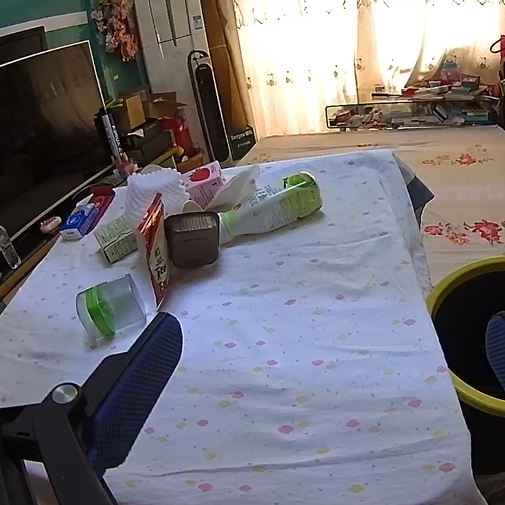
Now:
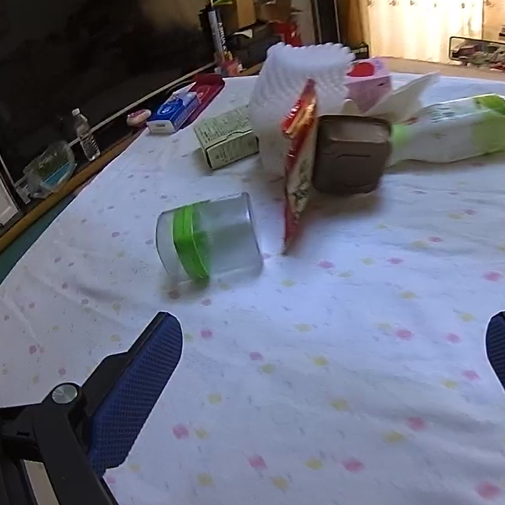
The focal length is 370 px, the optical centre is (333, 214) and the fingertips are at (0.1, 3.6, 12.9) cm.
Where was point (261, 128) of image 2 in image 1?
[134, 230]
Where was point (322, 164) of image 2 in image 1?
[174, 248]
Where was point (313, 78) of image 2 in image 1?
[159, 192]
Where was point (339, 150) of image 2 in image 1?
[182, 238]
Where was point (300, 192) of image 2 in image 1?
[160, 268]
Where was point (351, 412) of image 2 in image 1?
[200, 394]
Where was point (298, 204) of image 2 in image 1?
[161, 277]
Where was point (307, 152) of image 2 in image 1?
[159, 242]
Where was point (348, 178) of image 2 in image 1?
[194, 255]
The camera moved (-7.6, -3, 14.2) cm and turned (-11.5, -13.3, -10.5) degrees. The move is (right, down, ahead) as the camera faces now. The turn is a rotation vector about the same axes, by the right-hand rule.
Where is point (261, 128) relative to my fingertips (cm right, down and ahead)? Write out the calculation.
In image 1: (134, 230)
Lens distortion: too large to triangulate
Estimated depth: about 32.1 cm
Right of the camera: about -6.5 cm
Down from the camera: about -7.7 cm
Offset = (right, down, depth) - fingertips = (-6.5, -7.7, 32.1) - (0.1, 3.6, 12.9) = (-6.6, -11.3, 19.2) cm
Between the fingers? no
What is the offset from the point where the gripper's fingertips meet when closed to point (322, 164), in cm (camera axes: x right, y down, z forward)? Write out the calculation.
In image 1: (174, 248)
Lens distortion: too large to triangulate
Estimated depth: about 28.6 cm
Right of the camera = (x - centre x) * depth / focal length = (322 - 333) * 28.6 / 370 = -0.9 cm
Down from the camera = (y - centre y) * depth / focal length = (164 - 214) * 28.6 / 370 = -3.9 cm
Offset = (right, down, depth) - fingertips = (-0.9, -3.9, 28.6) - (0.1, 3.6, 12.9) = (-1.0, -7.5, 15.7) cm
Between the fingers? no
